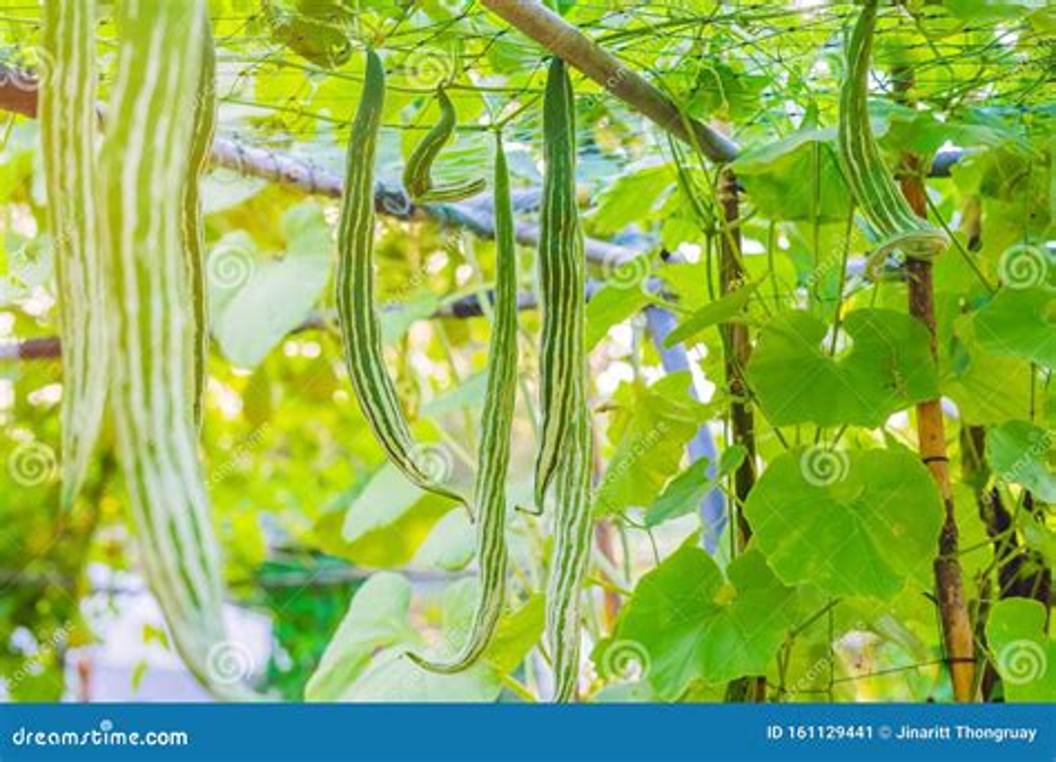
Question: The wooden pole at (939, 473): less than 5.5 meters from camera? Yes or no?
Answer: Yes.

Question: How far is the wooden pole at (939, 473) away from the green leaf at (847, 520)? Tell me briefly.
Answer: Around 0.17 meters, point to point.

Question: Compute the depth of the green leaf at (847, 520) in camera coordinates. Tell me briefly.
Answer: I'd say 2.32 meters.

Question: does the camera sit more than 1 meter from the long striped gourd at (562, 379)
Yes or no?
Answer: Yes.

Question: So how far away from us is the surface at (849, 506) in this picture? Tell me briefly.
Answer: Approximately 2.33 meters.

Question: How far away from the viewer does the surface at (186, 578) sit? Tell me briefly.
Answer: About 1.35 meters from the camera.

